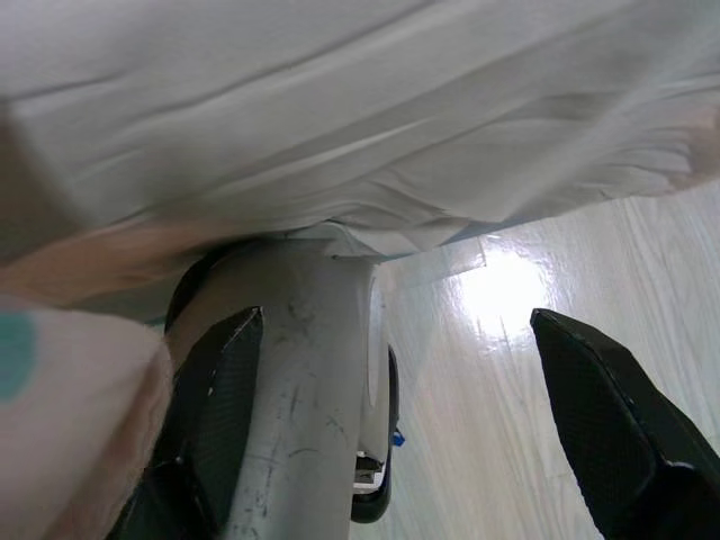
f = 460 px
Prompt: the depth at the surface at (x=102, y=36)? No need to be exact. Write numbers in words.
Response: seven centimetres

Prompt: the depth at the surface at (x=700, y=452)? No need to be exact. Write numbers in words.
Response: seven centimetres

Prompt: the depth at the surface at (x=639, y=209)? No need to be exact. Write numbers in words.
Response: fifty-two centimetres

Prompt: the depth at the surface at (x=477, y=249)? No need to be exact. Write numbers in words.
Response: fifty-one centimetres

